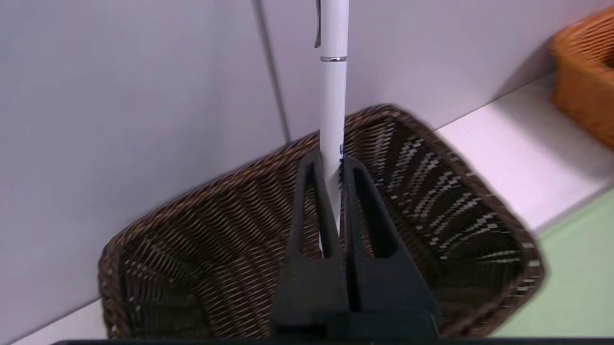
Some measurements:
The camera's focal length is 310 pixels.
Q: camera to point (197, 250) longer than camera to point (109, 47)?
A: Yes.
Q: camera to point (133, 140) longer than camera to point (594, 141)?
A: No.
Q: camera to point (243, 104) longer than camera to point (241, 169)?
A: No.
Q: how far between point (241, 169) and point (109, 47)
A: Approximately 5.4 in.
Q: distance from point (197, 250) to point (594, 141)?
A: Approximately 18.8 in.
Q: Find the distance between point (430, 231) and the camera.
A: Approximately 12.0 in.
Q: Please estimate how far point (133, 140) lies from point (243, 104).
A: Approximately 3.0 in.
